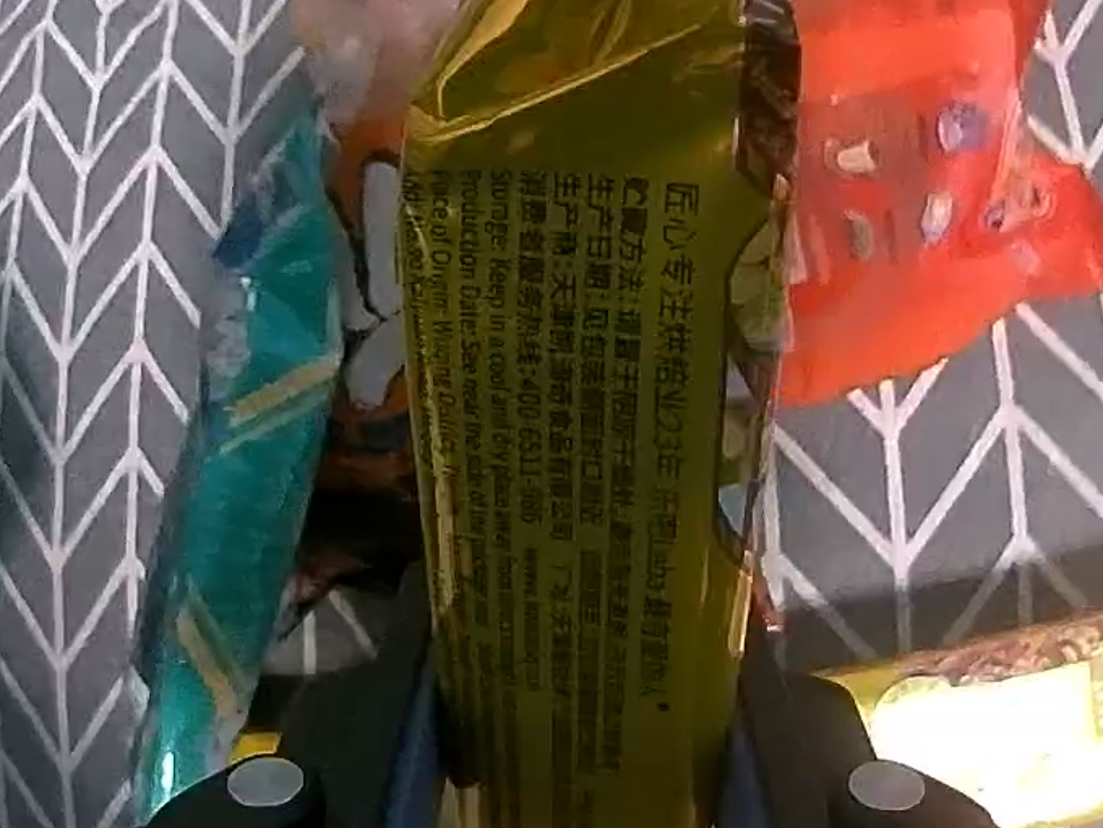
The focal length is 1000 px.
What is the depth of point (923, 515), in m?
0.203
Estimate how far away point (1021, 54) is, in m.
0.185
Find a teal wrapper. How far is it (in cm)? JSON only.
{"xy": [268, 348], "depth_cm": 16.0}
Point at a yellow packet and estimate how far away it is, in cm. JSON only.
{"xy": [600, 120], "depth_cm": 7.1}
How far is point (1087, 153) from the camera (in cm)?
21.0
